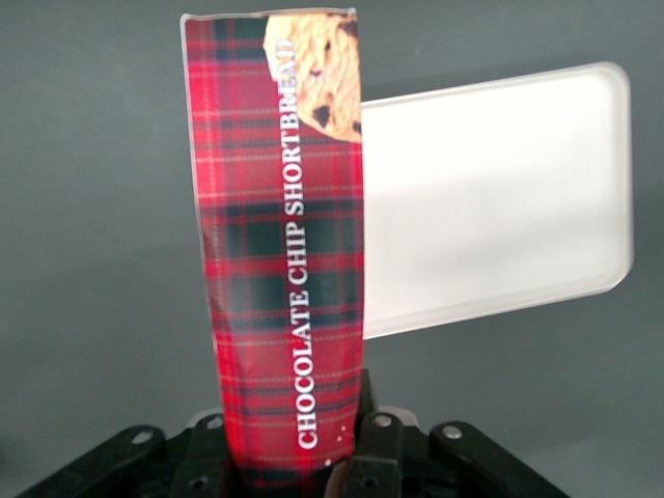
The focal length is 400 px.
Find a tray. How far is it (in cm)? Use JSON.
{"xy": [498, 198], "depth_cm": 47.2}
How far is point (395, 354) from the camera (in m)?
0.50
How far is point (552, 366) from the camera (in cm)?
52.4
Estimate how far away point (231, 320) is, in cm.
9.3
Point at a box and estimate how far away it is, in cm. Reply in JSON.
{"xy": [285, 249], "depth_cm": 9.2}
